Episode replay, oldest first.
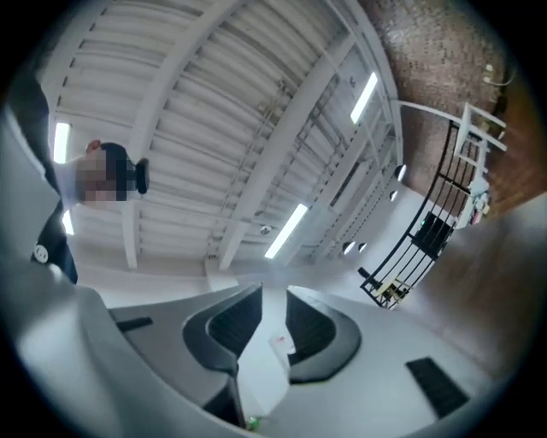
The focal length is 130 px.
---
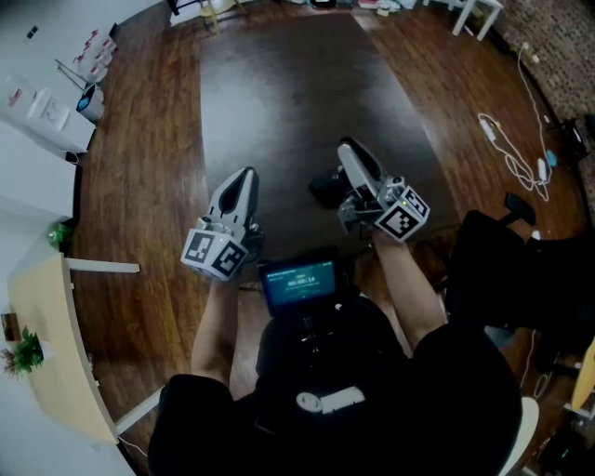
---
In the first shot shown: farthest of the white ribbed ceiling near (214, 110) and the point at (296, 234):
The point at (296, 234).
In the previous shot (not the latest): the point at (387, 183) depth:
5.11 metres.
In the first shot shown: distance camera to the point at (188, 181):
1.53 metres.
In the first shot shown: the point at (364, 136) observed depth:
2.38 metres.
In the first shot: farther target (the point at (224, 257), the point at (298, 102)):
The point at (224, 257).
